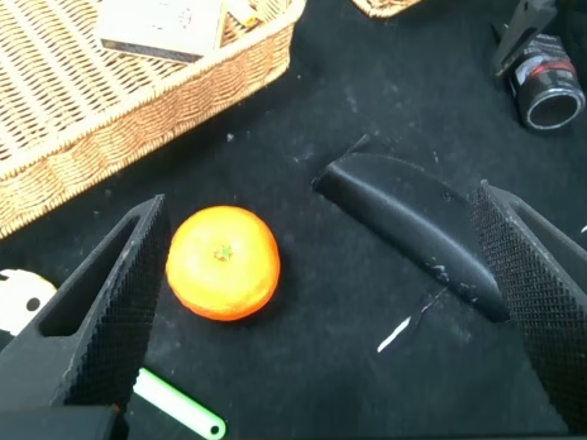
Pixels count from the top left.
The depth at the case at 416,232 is 0.296 m.
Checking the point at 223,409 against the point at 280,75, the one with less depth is the point at 223,409.
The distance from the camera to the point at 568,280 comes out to 0.085 m.
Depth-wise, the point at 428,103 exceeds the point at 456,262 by 0.083 m.
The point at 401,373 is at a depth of 0.293 m.
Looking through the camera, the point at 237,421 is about 0.266 m away.
